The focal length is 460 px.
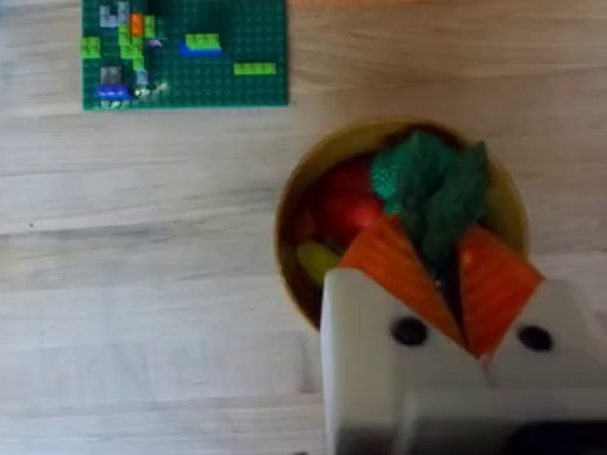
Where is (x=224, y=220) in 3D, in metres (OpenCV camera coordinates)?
(-0.064, -0.006, 0.373)

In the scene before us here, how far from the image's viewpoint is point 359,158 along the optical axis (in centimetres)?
30.5

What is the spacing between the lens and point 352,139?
286 mm

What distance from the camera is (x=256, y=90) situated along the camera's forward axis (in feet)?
1.264

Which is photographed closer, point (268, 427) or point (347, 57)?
point (268, 427)

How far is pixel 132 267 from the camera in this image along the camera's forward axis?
371mm

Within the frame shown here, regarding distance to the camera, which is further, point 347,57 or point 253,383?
point 347,57

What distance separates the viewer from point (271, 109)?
386mm

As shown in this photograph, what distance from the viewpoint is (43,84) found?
397mm

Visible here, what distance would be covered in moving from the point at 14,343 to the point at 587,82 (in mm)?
508

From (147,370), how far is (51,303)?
9.5 centimetres

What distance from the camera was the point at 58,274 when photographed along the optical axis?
0.372 m

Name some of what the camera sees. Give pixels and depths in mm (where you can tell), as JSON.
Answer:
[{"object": "dark-green leafy vegetable", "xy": [430, 183]}, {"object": "green brick plate", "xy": [185, 52], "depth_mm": 391}, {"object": "yellow-tan bucket", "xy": [295, 220], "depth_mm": 311}]

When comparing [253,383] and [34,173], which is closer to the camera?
[253,383]

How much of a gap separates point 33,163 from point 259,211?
7.69 inches

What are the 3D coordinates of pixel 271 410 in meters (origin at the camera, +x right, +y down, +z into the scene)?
(-0.024, 0.139, 0.349)

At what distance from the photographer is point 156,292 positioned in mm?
367

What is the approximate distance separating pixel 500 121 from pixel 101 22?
34.6 cm
